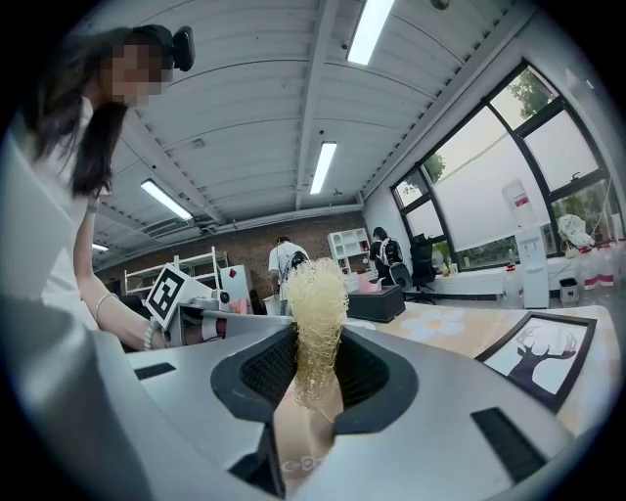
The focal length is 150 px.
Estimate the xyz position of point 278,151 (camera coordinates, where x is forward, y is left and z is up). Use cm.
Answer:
(204.5, 59.8, 159.4)

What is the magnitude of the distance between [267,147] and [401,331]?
2589mm

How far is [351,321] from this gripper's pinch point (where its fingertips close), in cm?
49.2

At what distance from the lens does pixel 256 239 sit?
3.669 m

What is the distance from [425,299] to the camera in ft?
7.345

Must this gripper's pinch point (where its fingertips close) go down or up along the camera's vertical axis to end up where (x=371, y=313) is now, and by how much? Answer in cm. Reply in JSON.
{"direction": "down", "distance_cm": 16.2}

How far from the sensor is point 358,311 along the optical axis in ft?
1.712

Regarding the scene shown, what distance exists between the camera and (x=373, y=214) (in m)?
3.939

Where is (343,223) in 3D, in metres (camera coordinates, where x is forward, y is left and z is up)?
(4.181, -0.808, 0.805)

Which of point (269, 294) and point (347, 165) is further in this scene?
point (269, 294)

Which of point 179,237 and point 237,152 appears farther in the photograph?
point 179,237

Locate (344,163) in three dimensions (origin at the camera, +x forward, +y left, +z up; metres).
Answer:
(2.684, -0.581, 1.760)

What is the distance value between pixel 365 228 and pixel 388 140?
249.7 centimetres

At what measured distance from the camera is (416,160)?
2.406m

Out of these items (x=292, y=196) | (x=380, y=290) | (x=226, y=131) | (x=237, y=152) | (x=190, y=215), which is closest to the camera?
(x=380, y=290)

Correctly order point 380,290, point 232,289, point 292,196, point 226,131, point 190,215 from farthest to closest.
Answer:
point 292,196
point 232,289
point 190,215
point 226,131
point 380,290

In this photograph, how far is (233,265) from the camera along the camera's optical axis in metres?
3.431

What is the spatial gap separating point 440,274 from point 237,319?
3277mm

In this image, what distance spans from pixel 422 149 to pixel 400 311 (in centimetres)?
317.5

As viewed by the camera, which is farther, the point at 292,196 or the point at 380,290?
the point at 292,196

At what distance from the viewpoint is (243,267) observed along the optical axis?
2915 mm

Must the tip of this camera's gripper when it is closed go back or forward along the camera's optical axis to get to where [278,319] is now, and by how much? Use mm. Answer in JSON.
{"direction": "forward", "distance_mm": 29}

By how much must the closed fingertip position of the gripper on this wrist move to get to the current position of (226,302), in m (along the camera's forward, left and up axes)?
(0.087, 0.126, -0.024)

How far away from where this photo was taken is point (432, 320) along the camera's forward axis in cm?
32.5

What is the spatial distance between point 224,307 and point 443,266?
3.307m

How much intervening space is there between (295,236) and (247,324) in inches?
149.39

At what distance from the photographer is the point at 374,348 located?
65mm
